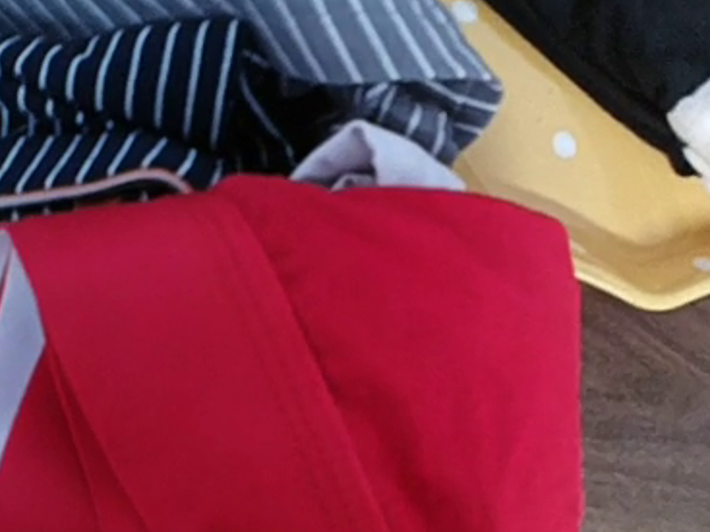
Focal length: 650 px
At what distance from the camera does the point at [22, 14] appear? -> Somewhere near 13.0 cm.
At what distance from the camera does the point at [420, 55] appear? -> Somewhere near 12.3 cm.
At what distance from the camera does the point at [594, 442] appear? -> Somewhere near 18.2 cm.
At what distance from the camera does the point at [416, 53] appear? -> Somewhere near 12.3 cm.
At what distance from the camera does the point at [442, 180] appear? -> Somewhere near 12.9 cm.
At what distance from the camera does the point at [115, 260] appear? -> Somewhere near 9.1 cm.
